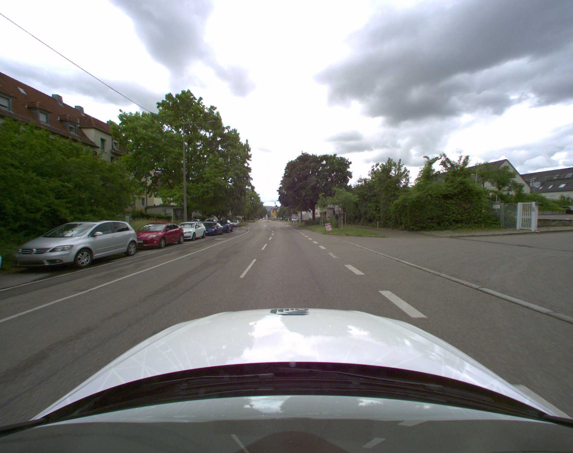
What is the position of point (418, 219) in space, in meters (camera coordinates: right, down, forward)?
(11.18, -0.61, 19.92)

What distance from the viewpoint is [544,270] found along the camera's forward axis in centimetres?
620

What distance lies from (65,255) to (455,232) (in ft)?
72.0

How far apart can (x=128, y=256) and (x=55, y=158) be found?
6.34 meters

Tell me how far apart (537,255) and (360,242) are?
306 inches

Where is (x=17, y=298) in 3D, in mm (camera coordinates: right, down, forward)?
(-5618, 1478, 4946)

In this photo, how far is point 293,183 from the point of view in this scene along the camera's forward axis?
42.9m

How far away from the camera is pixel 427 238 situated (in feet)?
52.4

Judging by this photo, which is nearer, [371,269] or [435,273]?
[435,273]

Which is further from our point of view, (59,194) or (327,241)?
(327,241)

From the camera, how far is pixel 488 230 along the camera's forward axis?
1675cm

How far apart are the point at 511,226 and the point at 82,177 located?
27.6 metres

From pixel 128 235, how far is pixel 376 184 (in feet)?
71.9

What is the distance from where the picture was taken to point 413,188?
20.6 metres

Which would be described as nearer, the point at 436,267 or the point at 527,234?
the point at 436,267

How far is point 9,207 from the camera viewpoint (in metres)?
8.71

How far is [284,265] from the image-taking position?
821cm

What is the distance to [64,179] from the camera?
11.6 m

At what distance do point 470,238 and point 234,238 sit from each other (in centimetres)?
1715

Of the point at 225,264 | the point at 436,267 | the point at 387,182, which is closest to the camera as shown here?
the point at 436,267

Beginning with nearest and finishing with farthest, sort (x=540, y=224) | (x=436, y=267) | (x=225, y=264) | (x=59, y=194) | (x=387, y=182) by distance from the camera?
1. (x=436, y=267)
2. (x=225, y=264)
3. (x=59, y=194)
4. (x=540, y=224)
5. (x=387, y=182)

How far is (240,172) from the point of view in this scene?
34.2m

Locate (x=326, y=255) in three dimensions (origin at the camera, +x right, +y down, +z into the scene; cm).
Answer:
(173, 123, 1024)
